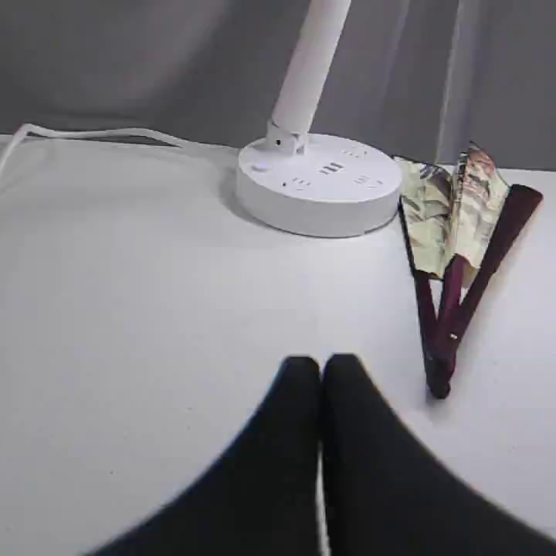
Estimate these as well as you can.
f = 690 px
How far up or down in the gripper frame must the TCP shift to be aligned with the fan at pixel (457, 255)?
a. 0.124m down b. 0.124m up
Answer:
a.
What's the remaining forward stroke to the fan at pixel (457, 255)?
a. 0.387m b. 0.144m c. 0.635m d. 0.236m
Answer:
a.
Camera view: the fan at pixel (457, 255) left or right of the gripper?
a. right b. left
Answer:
a.
